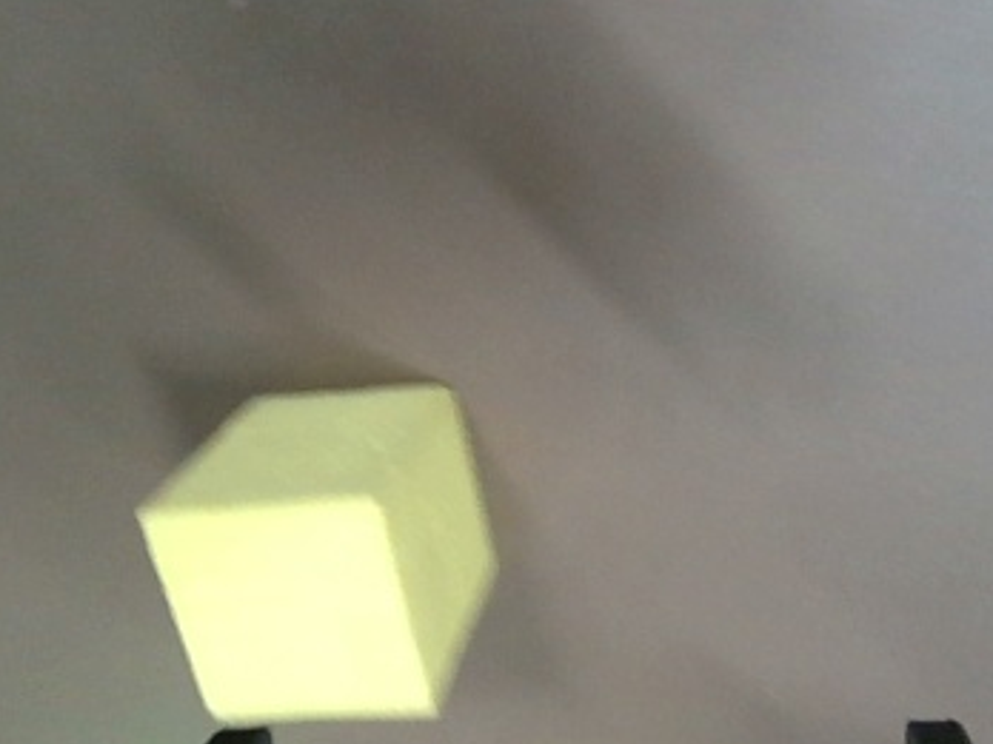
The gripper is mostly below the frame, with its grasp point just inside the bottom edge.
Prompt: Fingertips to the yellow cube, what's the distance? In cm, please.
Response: The gap is 10.3 centimeters.

